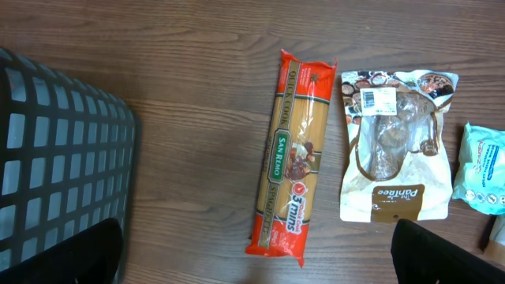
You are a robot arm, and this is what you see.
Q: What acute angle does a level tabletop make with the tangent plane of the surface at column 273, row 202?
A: approximately 21°
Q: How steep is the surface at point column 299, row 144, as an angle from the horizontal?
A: approximately 5°
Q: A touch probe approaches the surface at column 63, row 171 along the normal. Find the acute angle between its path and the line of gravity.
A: approximately 84°
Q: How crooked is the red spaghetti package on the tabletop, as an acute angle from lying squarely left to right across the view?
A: approximately 80°
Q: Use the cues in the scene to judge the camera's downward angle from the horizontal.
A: approximately 84°
